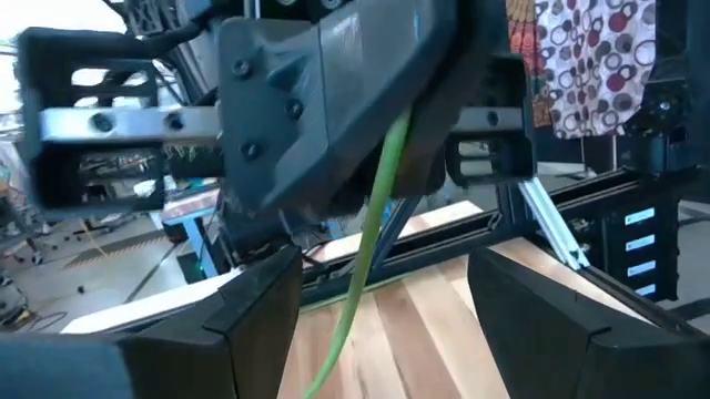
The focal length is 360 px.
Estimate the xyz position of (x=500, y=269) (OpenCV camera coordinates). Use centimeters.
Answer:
(3.5, 1.6, 8.7)

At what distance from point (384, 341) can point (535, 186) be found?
0.272 metres

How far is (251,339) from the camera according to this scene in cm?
6.6

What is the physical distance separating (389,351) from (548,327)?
0.328m

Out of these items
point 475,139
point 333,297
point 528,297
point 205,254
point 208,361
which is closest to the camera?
point 208,361

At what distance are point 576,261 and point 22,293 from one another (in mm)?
4813

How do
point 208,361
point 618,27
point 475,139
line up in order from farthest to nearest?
1. point 618,27
2. point 475,139
3. point 208,361

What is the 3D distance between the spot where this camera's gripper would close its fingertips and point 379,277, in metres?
0.398

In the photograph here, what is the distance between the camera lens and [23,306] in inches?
123.34

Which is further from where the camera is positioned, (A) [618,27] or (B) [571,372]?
(A) [618,27]

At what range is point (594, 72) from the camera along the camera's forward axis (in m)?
2.288

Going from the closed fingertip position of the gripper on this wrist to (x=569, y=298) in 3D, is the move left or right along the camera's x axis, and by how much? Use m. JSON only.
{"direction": "right", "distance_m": 0.033}

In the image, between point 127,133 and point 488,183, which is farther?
point 488,183

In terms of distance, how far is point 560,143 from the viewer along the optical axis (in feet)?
9.387

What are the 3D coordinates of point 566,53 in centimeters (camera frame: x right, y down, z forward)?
(142.6, -101.8, 243.3)

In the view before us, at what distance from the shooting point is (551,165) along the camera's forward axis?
300.7 cm

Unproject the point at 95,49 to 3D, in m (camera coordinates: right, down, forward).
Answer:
(-0.082, -0.048, 0.112)

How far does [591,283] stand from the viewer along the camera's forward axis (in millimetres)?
384

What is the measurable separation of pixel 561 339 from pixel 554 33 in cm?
298.3

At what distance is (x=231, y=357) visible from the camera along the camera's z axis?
58 mm

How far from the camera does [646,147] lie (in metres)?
0.526

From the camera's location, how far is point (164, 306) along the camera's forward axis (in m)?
0.580

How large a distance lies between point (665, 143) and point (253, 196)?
0.622 metres

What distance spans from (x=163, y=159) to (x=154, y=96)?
21 millimetres

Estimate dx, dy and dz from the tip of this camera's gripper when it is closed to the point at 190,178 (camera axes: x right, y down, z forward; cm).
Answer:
(-6.9, -2.7, 1.6)

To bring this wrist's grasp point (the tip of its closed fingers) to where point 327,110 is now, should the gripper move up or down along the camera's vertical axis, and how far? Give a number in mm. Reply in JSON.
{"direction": "up", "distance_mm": 40}

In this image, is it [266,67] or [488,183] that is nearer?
[266,67]
